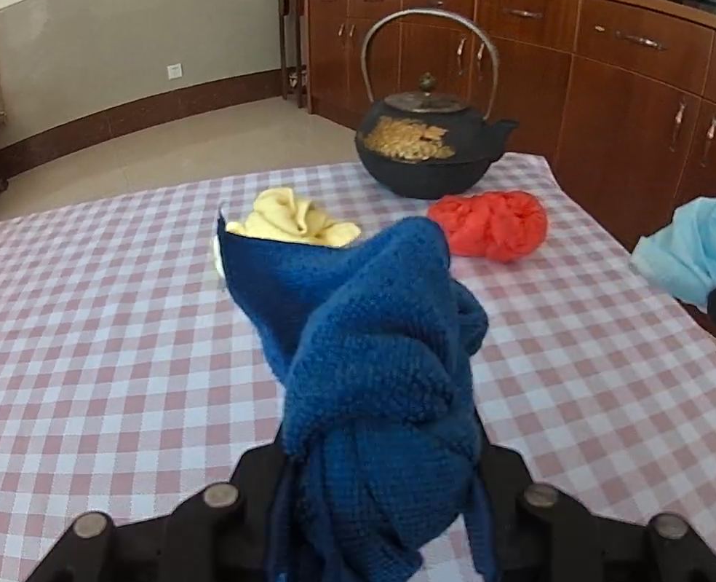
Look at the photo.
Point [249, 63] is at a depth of 8 feet.
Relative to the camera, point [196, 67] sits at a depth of 7 feet.
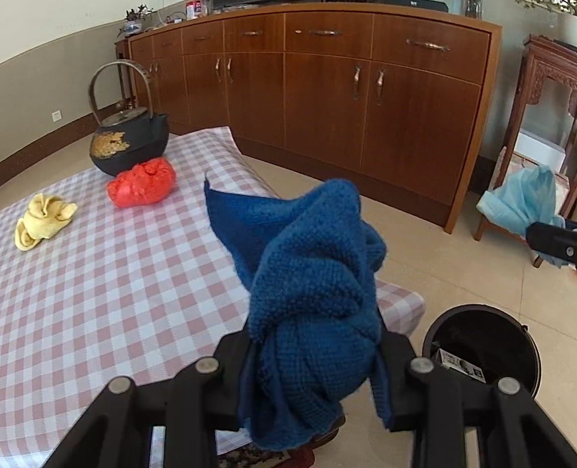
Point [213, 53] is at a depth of 4 feet.
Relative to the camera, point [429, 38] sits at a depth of 2 feet.
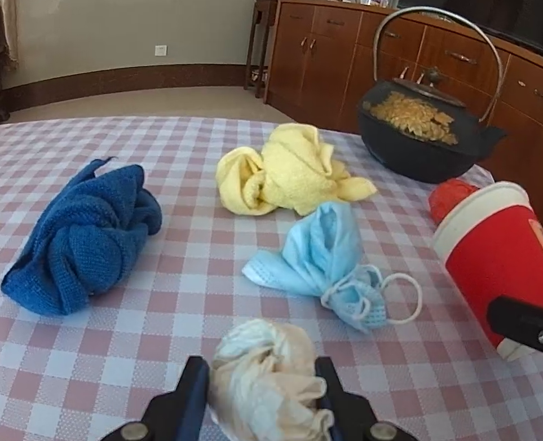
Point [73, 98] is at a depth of 7 feet.
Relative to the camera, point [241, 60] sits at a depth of 8 feet.
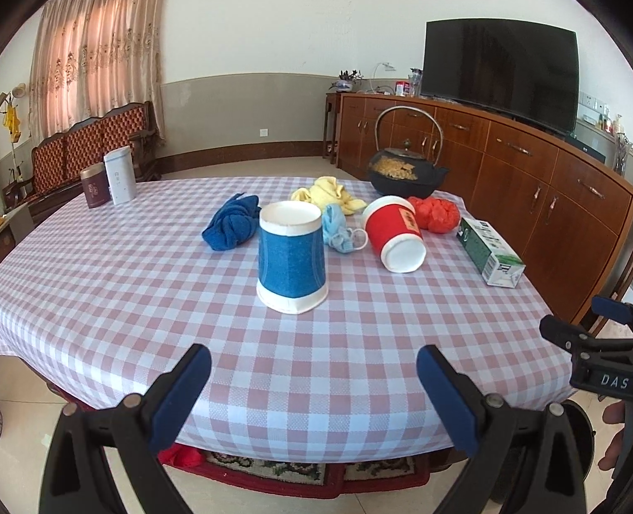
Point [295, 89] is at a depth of 7 feet.
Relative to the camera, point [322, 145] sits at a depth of 9 feet.
